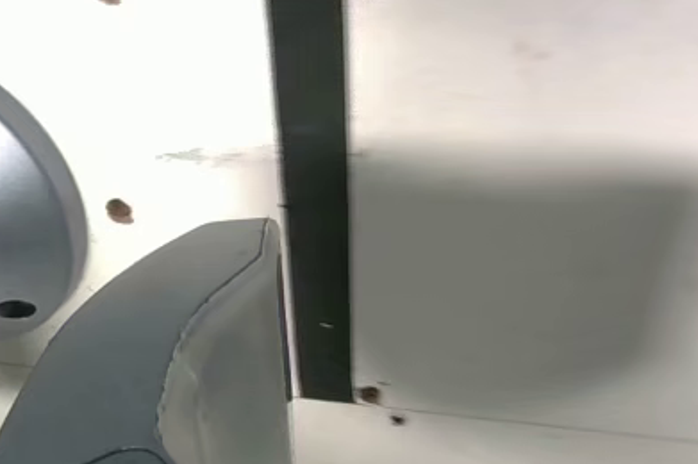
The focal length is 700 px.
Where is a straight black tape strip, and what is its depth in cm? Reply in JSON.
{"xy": [309, 147], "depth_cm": 19.0}
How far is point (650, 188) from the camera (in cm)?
17.6
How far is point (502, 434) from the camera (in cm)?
23.7
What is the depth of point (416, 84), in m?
0.173
